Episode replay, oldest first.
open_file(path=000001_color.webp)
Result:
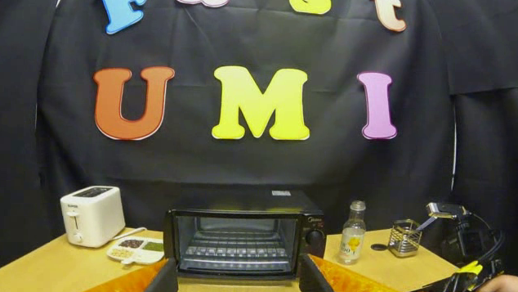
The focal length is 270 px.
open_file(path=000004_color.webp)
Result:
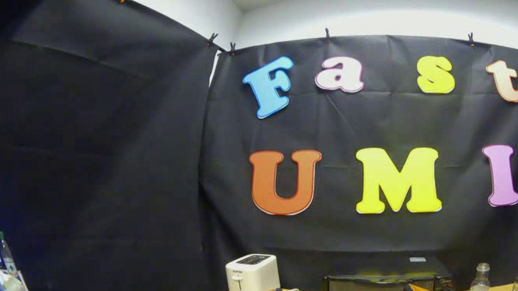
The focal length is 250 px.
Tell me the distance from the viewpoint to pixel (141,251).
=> Approx. 30.9 inches.
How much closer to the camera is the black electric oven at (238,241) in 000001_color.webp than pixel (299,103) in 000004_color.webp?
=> 17.2 inches.
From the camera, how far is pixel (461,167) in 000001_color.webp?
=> Approx. 33.2 inches.
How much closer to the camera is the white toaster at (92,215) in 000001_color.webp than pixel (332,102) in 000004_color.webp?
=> 18.6 inches.
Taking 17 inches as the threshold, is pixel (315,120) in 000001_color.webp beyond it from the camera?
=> Yes.
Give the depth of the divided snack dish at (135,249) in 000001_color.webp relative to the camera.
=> Approx. 22.4 inches.
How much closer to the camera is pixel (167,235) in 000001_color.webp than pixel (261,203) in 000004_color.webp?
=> 20.1 inches.
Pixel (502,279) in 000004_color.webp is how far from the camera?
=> Approx. 17.2 inches.
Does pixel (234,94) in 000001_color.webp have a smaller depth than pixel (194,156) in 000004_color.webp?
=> Yes.
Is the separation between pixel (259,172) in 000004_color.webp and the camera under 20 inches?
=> No.
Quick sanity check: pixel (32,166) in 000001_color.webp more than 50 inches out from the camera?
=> No.
